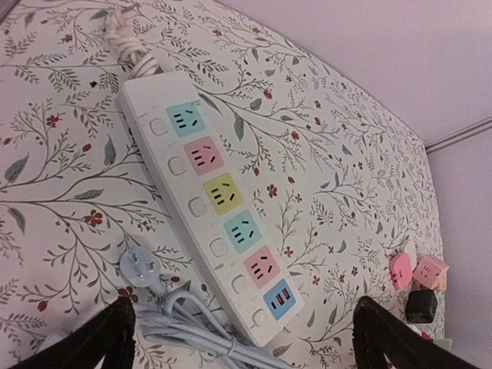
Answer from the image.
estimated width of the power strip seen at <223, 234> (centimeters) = 7.4
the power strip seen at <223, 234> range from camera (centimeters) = 24.1
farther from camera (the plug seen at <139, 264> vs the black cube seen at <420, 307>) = black cube
